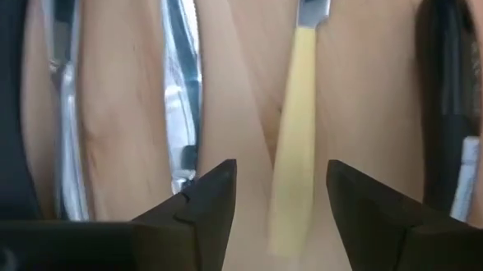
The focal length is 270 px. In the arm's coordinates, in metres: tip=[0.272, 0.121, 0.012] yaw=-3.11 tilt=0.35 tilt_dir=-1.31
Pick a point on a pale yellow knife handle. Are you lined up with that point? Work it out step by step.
Pale yellow knife handle: at (293, 179)
Where the gripper would land: (286, 161)
Gap right in the picture ≈ 0.004 m
Gap up in the picture ≈ -0.008 m
Picture right, in the arm's axes = (cos(yaw), sin(yaw)) = (cos(-3.11), sin(-3.11)) = (-1.000, -0.032)
Picture up, in the arm's axes = (-sin(yaw), cos(yaw)) = (0.032, -1.000)
Move = gap right × picture right + gap up × picture up = 0.004 × (-1.000, -0.032) + (-0.008) × (0.032, -1.000) = (-0.004, 0.008) m
Target = tip + move = (0.272, 0.121) + (-0.004, 0.008) = (0.268, 0.129) m
Length of the move = √((-0.004)² + 0.008²) = 0.009 m
Lined up (within 0.02 m)? 0.009 < 0.02, so yes
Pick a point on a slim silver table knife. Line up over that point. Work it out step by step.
Slim silver table knife: at (178, 7)
Where the gripper would land: (286, 161)
Gap right in the picture ≈ -0.054 m
Gap up in the picture ≈ 0.077 m
Picture right, in the arm's axes = (cos(yaw), sin(yaw)) = (cos(-3.11), sin(-3.11)) = (-1.000, -0.032)
Picture up, in the arm's axes = (-sin(yaw), cos(yaw)) = (0.032, -1.000)
Move = gap right × picture right + gap up × picture up = -0.054 × (-1.000, -0.032) + 0.077 × (0.032, -1.000) = (0.056, -0.075) m
Target = tip + move = (0.272, 0.121) + (0.056, -0.075) = (0.328, 0.046) m
Length of the move = √(0.056² + (-0.075)²) = 0.094 m
Lined up already (within 0.02 m)? 0.094 ≥ 0.02, so no
